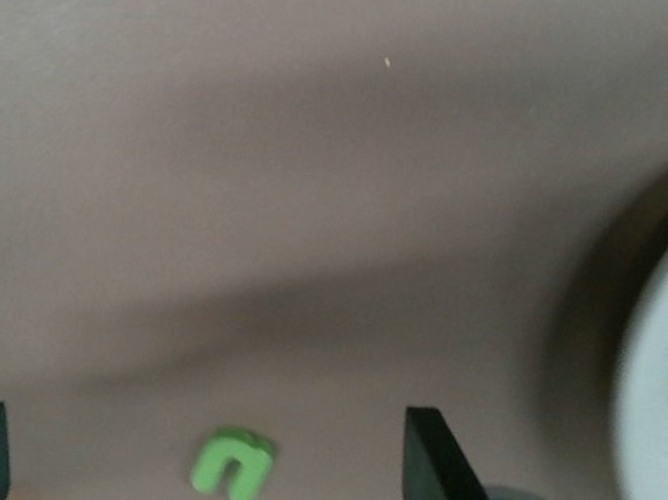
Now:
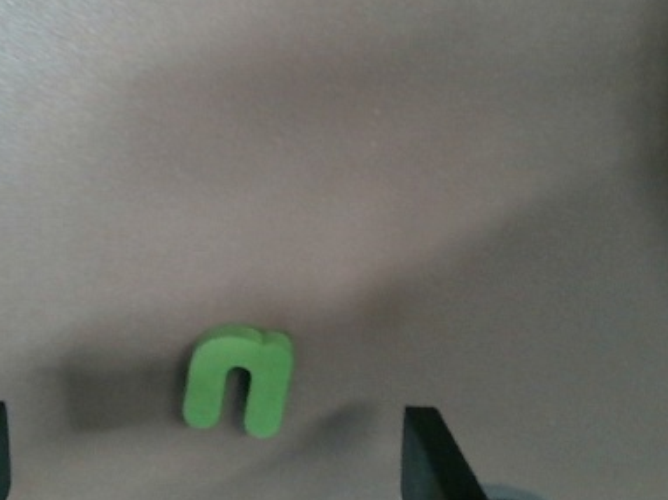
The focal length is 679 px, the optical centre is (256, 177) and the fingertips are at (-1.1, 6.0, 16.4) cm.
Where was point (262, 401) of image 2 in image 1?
[246, 483]
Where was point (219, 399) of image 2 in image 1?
[217, 476]
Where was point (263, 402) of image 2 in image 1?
[247, 484]
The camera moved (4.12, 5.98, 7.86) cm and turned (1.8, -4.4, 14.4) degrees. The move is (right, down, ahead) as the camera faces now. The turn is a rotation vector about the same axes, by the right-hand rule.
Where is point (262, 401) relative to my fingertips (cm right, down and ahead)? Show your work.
In image 1: (246, 483)
Lens distortion: small
Corrected for the turn = (246, 483) rotated by (-1.8, 4.4, -14.4) degrees = (379, 497)
Disparity in x = 379 − 262 = 117 px
Pixels from centre = 379 − 256 = 123 px
Depth = (focal length × move right − pixels from centre × move ahead) / disparity = (679 × 4.12 − 123 × 7.86) / 117 = (2797.48 − 966.78) / 117 = 1830.7 / 117 = 15.6 cm
Right of the camera = (x − centre x) × depth / focal length = (262 − 256) × 15.6 / 679 = 0.1 cm
Down from the camera = (y − centre y) × depth / focal length = (401 − 177) × 15.6 / 679 = 5.1 cm
Offset = (right, down, depth) − fingertips = (0.1, 5.1, 15.6) − (-1.1, 6.0, 16.4) = (1.2, -0.9, -0.8) cm
Between the fingers? yes
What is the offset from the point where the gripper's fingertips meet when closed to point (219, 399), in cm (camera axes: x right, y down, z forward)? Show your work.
In image 1: (217, 476)
Lens distortion: small
Corrected for the turn = (217, 476) rotated by (-1.8, 4.4, -14.4) degrees = (348, 496)
Disparity in x = 348 − 219 = 129 px
Pixels from centre = 348 − 256 = 92 px
Depth = (focal length × move right − pixels from centre × move ahead) / disparity = (679 × 4.12 − 92 × 7.86) / 129 = (2797.48 − 723.12) / 129 = 2074.36 / 129 = 16.1 cm
Right of the camera = (x − centre x) × depth / focal length = (219 − 256) × 16.1 / 679 = -0.9 cm
Down from the camera = (y − centre y) × depth / focal length = (399 − 177) × 16.1 / 679 = 5.3 cm
Offset = (right, down, depth) − fingertips = (-0.9, 5.3, 16.1) − (-1.1, 6.0, 16.4) = (0.2, -0.7, -0.3) cm
Between the fingers? yes
